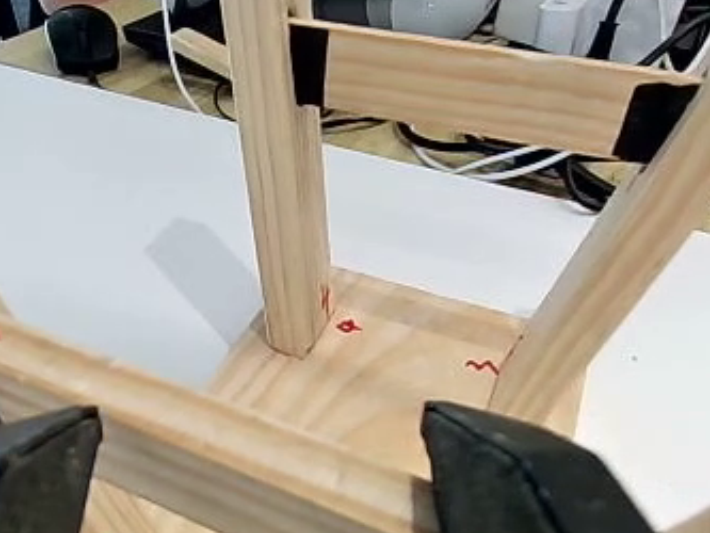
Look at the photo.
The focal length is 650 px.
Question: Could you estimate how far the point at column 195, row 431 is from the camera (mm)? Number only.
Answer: 106

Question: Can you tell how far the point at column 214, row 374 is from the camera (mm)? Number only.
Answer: 269

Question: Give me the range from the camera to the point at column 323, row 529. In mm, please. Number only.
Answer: 102

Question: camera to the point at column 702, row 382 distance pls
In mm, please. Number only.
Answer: 290

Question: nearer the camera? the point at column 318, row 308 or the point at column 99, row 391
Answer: point at column 99, row 391

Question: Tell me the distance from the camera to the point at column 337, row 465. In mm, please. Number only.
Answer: 102

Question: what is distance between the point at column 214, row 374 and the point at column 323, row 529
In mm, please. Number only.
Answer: 175

